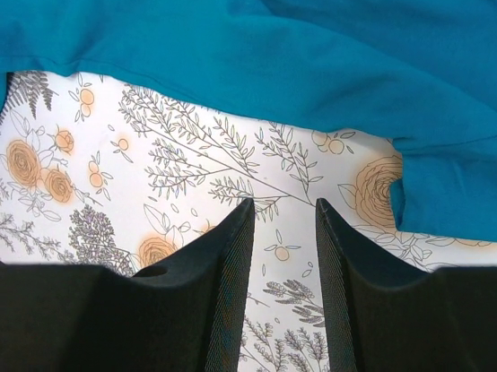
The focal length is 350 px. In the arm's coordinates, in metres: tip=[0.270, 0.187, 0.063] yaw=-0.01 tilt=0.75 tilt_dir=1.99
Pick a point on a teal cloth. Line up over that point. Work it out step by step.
Teal cloth: at (431, 47)
Spot straight below the gripper: (318, 178)
Offset right in the picture ≈ 0.053 m
Offset up in the picture ≈ 0.067 m
Picture right, in the arm's axes = (cos(yaw), sin(yaw)) = (cos(-0.01), sin(-0.01)) = (1.000, -0.010)
Picture up, in the arm's axes = (-sin(yaw), cos(yaw)) = (0.010, 1.000)
Move = offset right × picture right + offset up × picture up = 0.053 × (1.000, -0.010) + 0.067 × (0.010, 1.000) = (0.054, 0.066) m
Target = tip + move = (0.270, 0.187) + (0.054, 0.066) = (0.324, 0.253) m
Distance to move = √(0.054² + 0.066²) = 0.085 m
Already lined up (within 0.02 m)? 0.085 ≥ 0.02, so no
